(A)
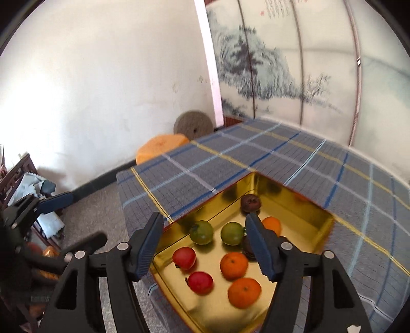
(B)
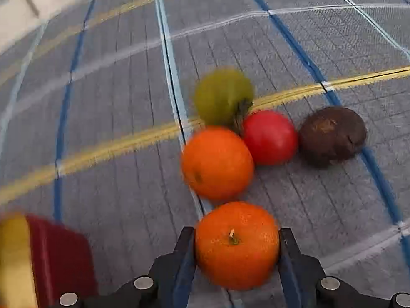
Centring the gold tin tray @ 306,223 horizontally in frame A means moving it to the left.
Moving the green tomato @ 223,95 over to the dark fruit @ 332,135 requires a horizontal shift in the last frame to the right.
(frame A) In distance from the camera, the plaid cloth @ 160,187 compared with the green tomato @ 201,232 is farther.
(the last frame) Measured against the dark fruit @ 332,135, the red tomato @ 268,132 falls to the left in the image.
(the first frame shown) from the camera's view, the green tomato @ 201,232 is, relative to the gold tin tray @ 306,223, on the left.
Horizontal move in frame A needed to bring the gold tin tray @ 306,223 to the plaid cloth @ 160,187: left.
